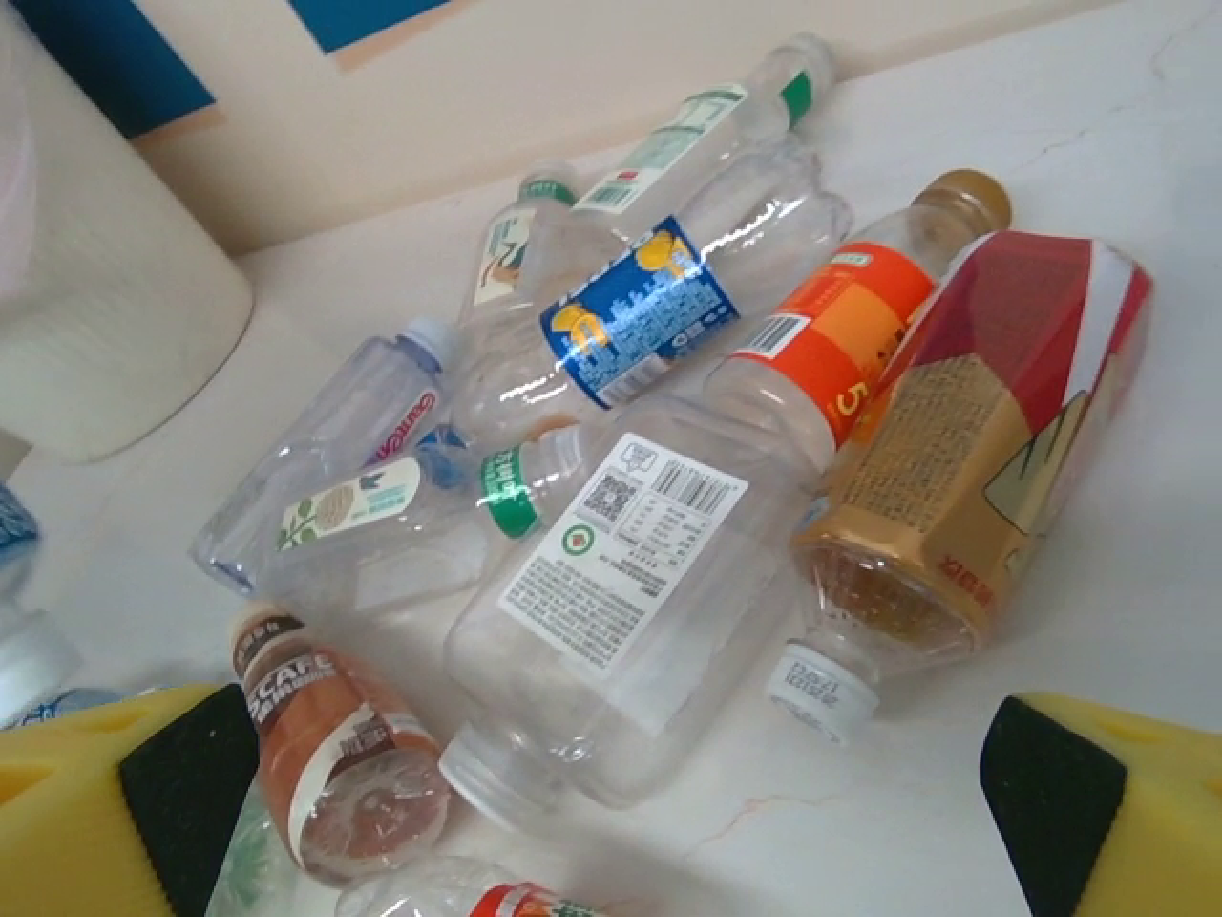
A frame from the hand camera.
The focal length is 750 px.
(1) Planning a pinch grasp on the red-and-tan tea bottle seen at (974, 438): how wide is it in centimeters?
Solution: 6.4 centimetres
(2) Which of these is closer to the viewer: the white label or the red-and-tan tea bottle seen at (974, 438)?
Solution: the red-and-tan tea bottle
(3) Q: distance between the brown coffee bottle seen at (316, 753) and the red-and-tan tea bottle seen at (974, 438) in centimeters?
Solution: 23.6 centimetres
